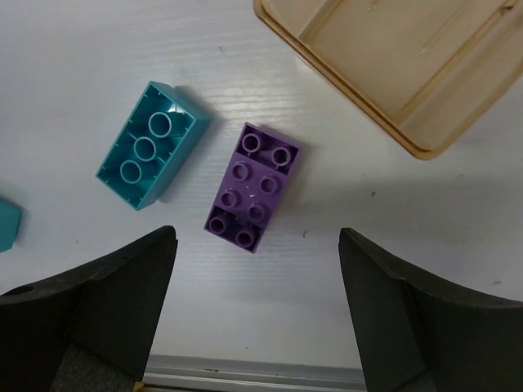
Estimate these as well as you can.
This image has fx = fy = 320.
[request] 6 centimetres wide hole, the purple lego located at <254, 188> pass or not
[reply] yes
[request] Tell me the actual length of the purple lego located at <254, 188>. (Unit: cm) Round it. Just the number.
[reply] 6
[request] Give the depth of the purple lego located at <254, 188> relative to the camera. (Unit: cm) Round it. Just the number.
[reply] 17
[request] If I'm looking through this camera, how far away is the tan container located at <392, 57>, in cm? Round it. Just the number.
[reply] 16
